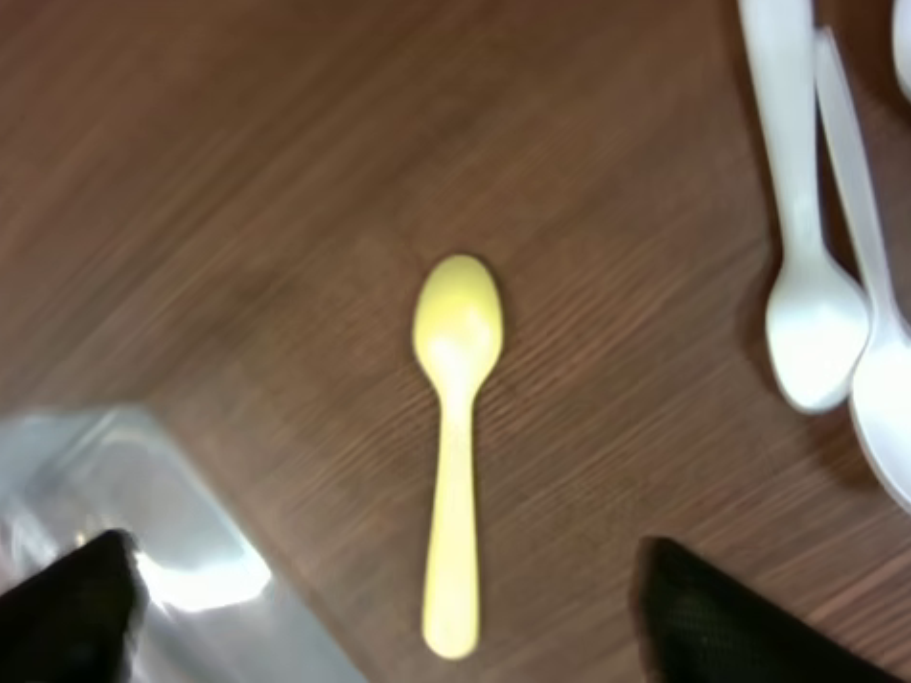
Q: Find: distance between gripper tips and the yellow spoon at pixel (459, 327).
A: About 146 mm
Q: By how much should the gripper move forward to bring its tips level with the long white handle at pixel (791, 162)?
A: About 151 mm
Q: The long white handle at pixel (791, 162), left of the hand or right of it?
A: Right
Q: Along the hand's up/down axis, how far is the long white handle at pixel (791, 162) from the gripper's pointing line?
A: 37 mm up
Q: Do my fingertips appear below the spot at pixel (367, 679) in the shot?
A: No
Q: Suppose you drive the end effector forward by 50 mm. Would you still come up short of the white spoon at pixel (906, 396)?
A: Yes
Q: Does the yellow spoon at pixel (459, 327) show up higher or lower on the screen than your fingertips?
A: Higher
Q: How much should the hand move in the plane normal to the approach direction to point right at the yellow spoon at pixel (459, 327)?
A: 26 mm right, 23 mm down
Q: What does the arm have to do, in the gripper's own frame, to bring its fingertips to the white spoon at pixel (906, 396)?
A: 174 mm right, 34 mm down, 110 mm forward
